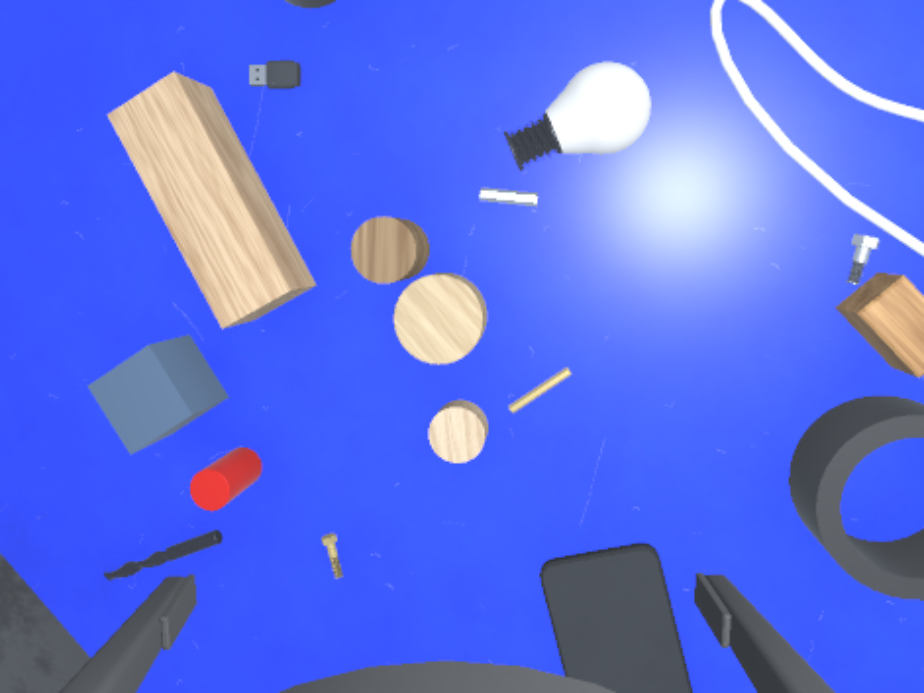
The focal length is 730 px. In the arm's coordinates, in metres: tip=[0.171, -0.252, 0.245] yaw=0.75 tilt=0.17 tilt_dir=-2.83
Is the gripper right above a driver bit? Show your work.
Driver bit: at (540, 389)
Where the gripper would land: (523, 353)
Gap right in the picture ≈ 0.011 m
Gap up in the picture ≈ -0.022 m
Picture right, in the arm's axes = (cos(yaw), sin(yaw)) = (cos(0.75), sin(0.75)) = (0.732, 0.682)
Picture up, in the arm's axes = (-sin(yaw), cos(yaw)) = (-0.682, 0.732)
Move = gap right × picture right + gap up × picture up = 0.011 × (0.732, 0.682) + (-0.022) × (-0.682, 0.732) = (0.023, -0.009) m
Goal = tip + move = (0.171, -0.252) + (0.023, -0.009) = (0.194, -0.261) m
Distance to move = √(0.023² + (-0.009)²) = 0.025 m
Lined up (within 0.02 m)? 0.025 ≥ 0.02, so no
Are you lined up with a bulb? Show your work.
Bulb: at (587, 116)
Where the gripper would land: (523, 353)
Gap right in the picture ≈ 0.036 m
Gap up in the picture ≈ 0.136 m
Picture right, in the arm's axes = (cos(yaw), sin(yaw)) = (cos(0.75), sin(0.75)) = (0.732, 0.682)
Picture up, in the arm's axes = (-sin(yaw), cos(yaw)) = (-0.682, 0.732)
Move = gap right × picture right + gap up × picture up = 0.036 × (0.732, 0.682) + 0.136 × (-0.682, 0.732) = (-0.066, 0.124) m
Goal = tip + move = (0.171, -0.252) + (-0.066, 0.124) = (0.105, -0.128) m
Distance to move = √((-0.066)² + 0.124²) = 0.140 m
Lined up (within 0.02 m)? 0.140 ≥ 0.02, so no
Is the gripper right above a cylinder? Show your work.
Cylinder: at (440, 319)
Where the gripper would land: (523, 353)
Gap right in the picture ≈ -0.048 m
Gap up in the picture ≈ 0.024 m
Picture right, in the arm's axes = (cos(yaw), sin(yaw)) = (cos(0.75), sin(0.75)) = (0.732, 0.682)
Picture up, in the arm's axes = (-sin(yaw), cos(yaw)) = (-0.682, 0.732)
Move = gap right × picture right + gap up × picture up = -0.048 × (0.732, 0.682) + 0.024 × (-0.682, 0.732) = (-0.052, -0.015) m
Goal = tip + move = (0.171, -0.252) + (-0.052, -0.015) = (0.119, -0.267) m
Distance to move = √((-0.052)² + (-0.015)²) = 0.054 m
Lined up (within 0.02 m)? 0.054 ≥ 0.02, so no
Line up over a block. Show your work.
Block: at (210, 199)
Where the gripper would land: (523, 353)
Gap right in the picture ≈ -0.180 m
Gap up in the picture ≈ 0.096 m
Picture right, in the arm's axes = (cos(yaw), sin(yaw)) = (cos(0.75), sin(0.75)) = (0.732, 0.682)
Picture up, in the arm's axes = (-sin(yaw), cos(yaw)) = (-0.682, 0.732)
Move = gap right × picture right + gap up × picture up = -0.180 × (0.732, 0.682) + 0.096 × (-0.682, 0.732) = (-0.197, -0.052) m
Goal = tip + move = (0.171, -0.252) + (-0.197, -0.052) = (-0.026, -0.304) m
Distance to move = √((-0.197)² + (-0.052)²) = 0.204 m
Lined up before moving (within 0.02 m)? 0.204 ≥ 0.02, so no
